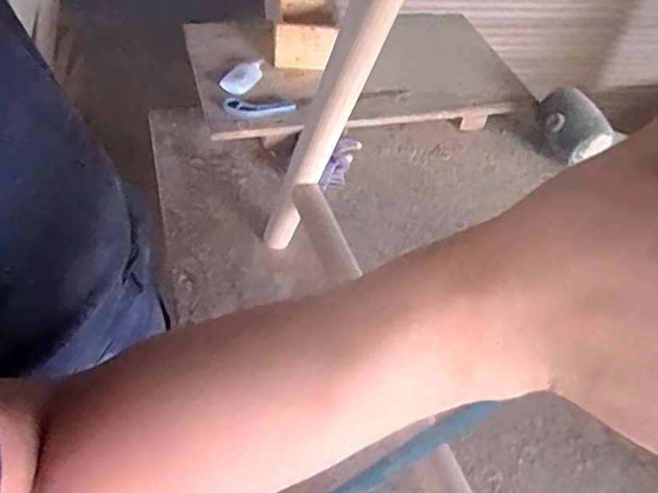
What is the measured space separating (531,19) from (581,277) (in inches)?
69.51

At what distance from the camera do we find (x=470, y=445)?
0.666m

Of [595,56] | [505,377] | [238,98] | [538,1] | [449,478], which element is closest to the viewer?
[505,377]

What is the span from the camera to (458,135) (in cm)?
105.1

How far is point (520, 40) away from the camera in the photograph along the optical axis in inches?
69.42

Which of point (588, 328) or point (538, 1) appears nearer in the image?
point (588, 328)

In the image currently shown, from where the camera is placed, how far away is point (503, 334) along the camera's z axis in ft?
0.641

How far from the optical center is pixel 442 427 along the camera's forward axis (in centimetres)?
33.7

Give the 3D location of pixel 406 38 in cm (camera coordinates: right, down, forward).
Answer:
(15.3, -41.1, 114.8)

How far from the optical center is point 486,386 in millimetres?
210

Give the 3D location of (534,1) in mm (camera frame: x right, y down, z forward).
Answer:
(593, -709, 1680)

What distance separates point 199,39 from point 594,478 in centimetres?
89.3

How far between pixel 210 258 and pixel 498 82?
0.645 meters

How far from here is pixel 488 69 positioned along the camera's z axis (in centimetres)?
111.4

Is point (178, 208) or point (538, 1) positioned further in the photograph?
point (538, 1)

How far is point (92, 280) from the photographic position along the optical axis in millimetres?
389

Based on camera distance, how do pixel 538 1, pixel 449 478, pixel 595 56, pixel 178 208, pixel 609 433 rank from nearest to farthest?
1. pixel 449 478
2. pixel 609 433
3. pixel 178 208
4. pixel 538 1
5. pixel 595 56

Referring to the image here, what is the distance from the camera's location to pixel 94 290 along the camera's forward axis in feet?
1.279

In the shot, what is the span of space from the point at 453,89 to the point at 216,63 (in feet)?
1.399

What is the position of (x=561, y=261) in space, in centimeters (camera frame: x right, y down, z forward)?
(7.2, 0.4, 18.0)

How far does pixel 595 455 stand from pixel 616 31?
1.596m

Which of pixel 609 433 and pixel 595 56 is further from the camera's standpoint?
pixel 595 56

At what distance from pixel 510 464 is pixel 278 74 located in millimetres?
710
